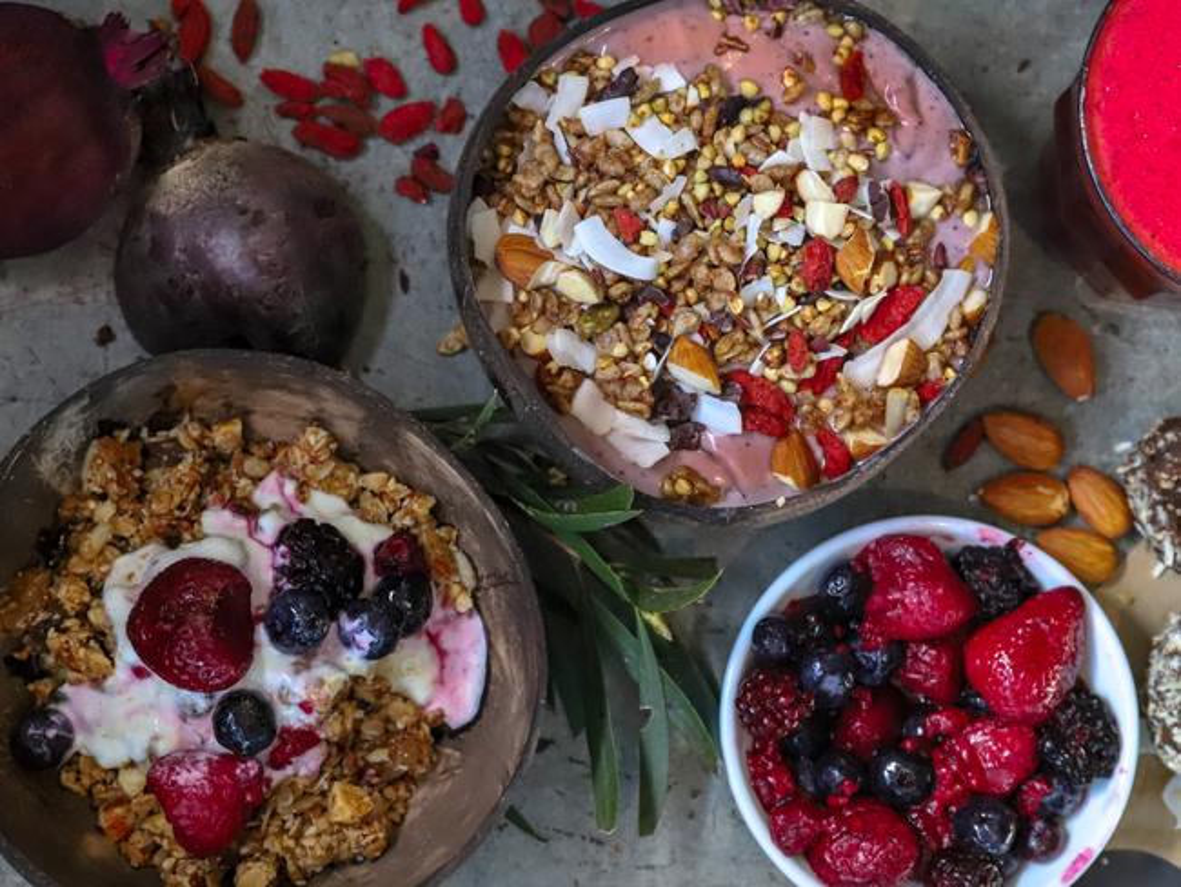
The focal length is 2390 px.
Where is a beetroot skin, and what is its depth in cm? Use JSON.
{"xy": [242, 255], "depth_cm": 59.7}
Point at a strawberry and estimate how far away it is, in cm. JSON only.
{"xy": [1029, 657], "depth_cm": 59.0}
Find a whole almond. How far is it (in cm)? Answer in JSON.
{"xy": [1027, 498], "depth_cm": 63.4}
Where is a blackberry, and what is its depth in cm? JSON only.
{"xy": [1080, 738], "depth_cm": 59.5}
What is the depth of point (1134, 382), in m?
0.643
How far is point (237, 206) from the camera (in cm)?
59.9
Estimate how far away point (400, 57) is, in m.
0.639
